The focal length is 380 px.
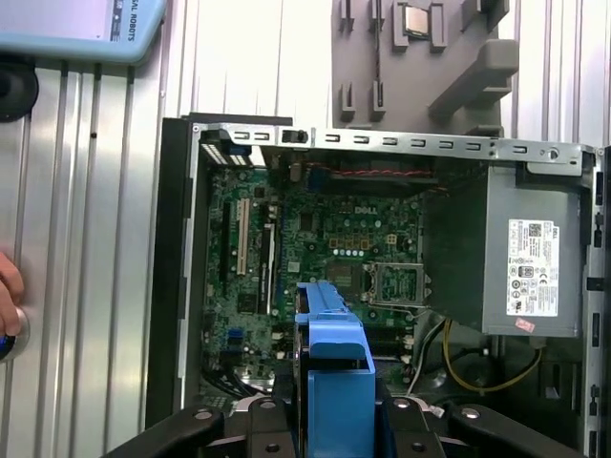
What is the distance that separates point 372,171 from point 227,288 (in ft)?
0.747

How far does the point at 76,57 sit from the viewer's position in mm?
433

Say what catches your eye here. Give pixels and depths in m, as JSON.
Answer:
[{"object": "grey power box", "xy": [530, 258], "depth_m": 0.305}]

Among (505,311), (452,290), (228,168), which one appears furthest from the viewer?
(228,168)

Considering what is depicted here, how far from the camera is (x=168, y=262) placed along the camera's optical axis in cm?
28.0

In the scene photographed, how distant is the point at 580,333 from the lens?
29.9cm

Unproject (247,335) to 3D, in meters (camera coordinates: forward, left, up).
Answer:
(0.435, 0.064, -0.117)

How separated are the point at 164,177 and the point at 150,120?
21.9 cm

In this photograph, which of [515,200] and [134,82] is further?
[134,82]

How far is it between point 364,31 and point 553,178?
0.952 feet

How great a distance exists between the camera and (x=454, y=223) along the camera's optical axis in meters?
0.364

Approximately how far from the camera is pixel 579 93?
0.478 metres

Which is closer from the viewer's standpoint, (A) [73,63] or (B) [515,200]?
(B) [515,200]

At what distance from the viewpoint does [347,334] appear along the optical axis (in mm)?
126

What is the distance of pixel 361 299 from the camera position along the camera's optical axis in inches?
17.25

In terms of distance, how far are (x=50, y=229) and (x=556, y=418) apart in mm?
564

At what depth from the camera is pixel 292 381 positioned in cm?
13.7

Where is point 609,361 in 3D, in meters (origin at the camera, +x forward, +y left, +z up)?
(0.290, -0.237, -0.099)
